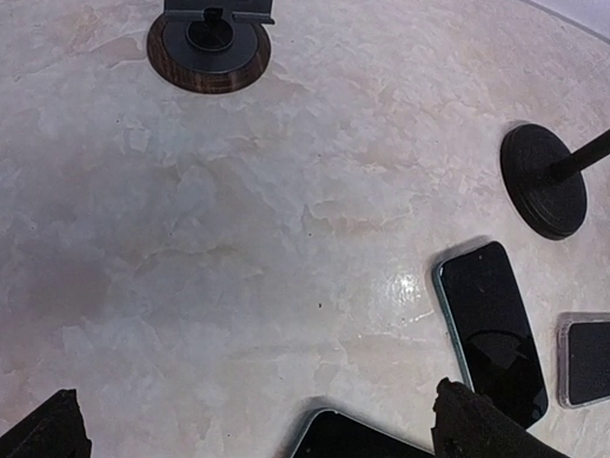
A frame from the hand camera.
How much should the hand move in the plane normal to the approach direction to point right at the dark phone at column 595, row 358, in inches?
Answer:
right 11.6, down 5.6
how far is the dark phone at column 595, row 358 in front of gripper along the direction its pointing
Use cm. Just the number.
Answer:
11.2
